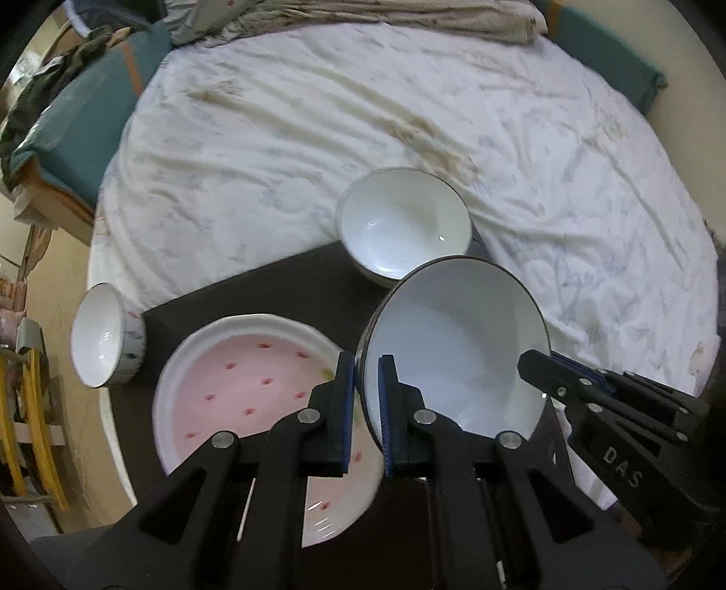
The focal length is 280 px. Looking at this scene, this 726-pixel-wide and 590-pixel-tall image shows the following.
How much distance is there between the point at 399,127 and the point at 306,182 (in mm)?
148

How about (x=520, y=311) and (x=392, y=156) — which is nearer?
(x=520, y=311)

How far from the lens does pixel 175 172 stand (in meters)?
0.320

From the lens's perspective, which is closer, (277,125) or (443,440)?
(443,440)

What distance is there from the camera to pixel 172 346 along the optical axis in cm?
24.4

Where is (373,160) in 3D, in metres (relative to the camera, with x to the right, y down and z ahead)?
(0.010, -0.163, 0.322)

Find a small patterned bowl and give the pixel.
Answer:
(106, 336)

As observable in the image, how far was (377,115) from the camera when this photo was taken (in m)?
0.340

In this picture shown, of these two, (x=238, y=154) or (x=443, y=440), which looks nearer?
(x=443, y=440)

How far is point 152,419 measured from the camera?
8.46 inches

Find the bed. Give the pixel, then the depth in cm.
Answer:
[317,135], 33.2 cm

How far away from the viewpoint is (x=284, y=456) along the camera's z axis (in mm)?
61

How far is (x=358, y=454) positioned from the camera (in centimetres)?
18.7

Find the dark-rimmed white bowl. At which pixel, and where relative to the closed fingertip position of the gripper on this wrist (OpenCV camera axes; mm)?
[453, 354], offset (50, 0, 18)

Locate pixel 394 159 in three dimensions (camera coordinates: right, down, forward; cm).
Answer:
(3.8, -16.7, 32.4)

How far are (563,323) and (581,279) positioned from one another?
0.057 m

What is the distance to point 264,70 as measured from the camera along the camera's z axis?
41.1 centimetres

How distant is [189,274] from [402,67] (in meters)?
0.476

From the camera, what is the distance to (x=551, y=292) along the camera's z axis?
253 mm

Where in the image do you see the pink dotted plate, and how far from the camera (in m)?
(236, 386), 0.215 m

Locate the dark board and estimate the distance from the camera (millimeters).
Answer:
(290,290), 266 millimeters

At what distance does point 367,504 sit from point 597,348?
27.2 centimetres
